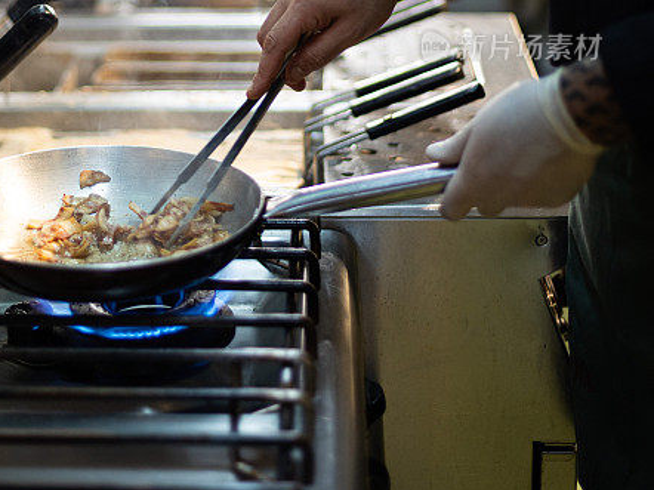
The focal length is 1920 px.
The white latex glove @ (517, 153) and pixel (352, 2): which is further from the camera?
Seen from the camera, of the white latex glove @ (517, 153) and pixel (352, 2) the further one is pixel (352, 2).
what is distance between the metal tongs @ (218, 139) and the white latex glove @ (517, 153)
Measure in metres.
Measured in 3D, the distance from the metal tongs @ (218, 139) to the white latex glove @ (517, 153) is 0.31 meters.
From the viewpoint of this shot, is the metal tongs @ (218, 139) under 3 meters away?
yes
